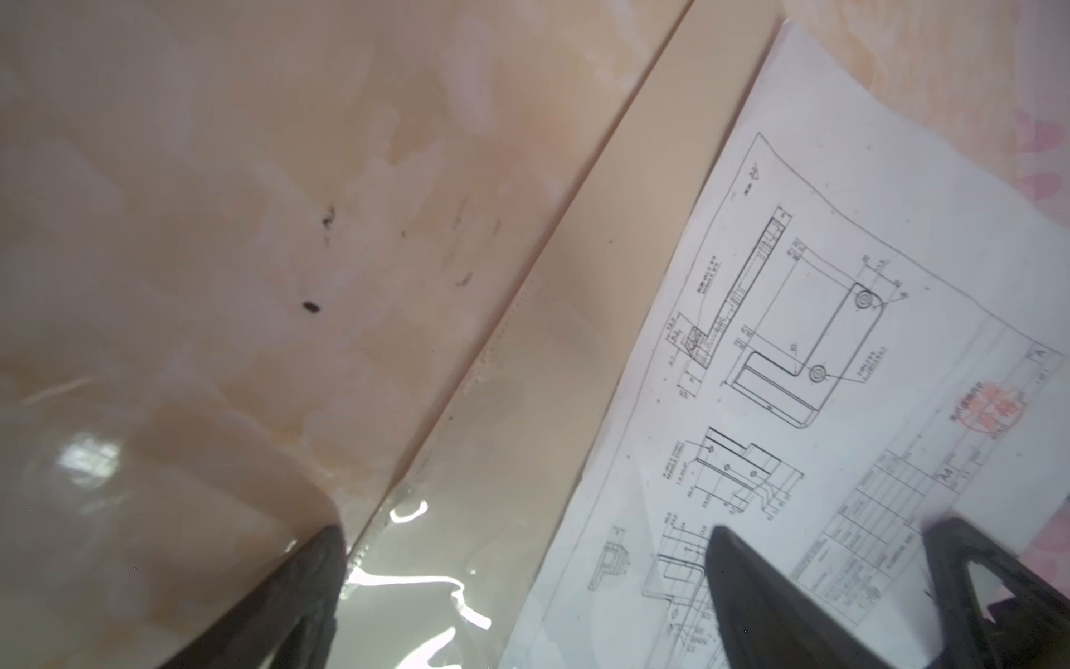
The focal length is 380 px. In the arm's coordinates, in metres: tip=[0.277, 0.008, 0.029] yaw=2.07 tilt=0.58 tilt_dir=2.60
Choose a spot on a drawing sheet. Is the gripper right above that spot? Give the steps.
Drawing sheet: pixel (841, 400)
Spot straight below the gripper: (480, 496)
Gap right in the picture ≈ 0.165 m
Gap up in the picture ≈ 0.008 m
Picture right, in the arm's axes = (cos(yaw), sin(yaw)) = (cos(2.07), sin(2.07)) = (-0.479, 0.878)
Picture up, in the arm's axes = (-sin(yaw), cos(yaw)) = (-0.878, -0.479)
Move = gap right × picture right + gap up × picture up = 0.165 × (-0.479, 0.878) + 0.008 × (-0.878, -0.479) = (-0.086, 0.141) m
Target = tip + move = (0.277, 0.008) + (-0.086, 0.141) = (0.191, 0.149) m
Length of the move = √((-0.086)² + 0.141²) = 0.165 m
Lined up (within 0.02 m)? 0.165 ≥ 0.02, so no
